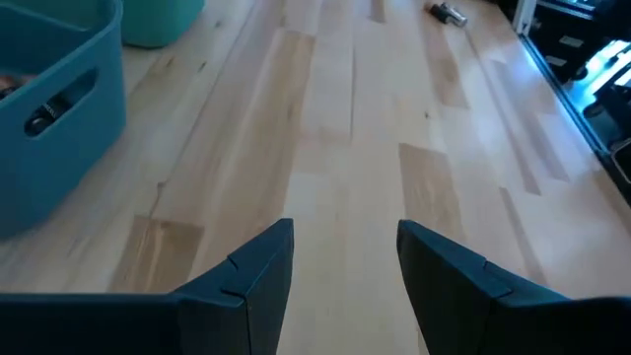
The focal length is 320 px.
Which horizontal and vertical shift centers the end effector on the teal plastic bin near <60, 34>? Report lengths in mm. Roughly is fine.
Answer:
178 millimeters left and 75 millimeters up in the gripper's own frame.
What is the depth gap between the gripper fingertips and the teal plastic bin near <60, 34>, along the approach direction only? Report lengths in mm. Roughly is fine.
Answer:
About 128 millimeters, forward only.
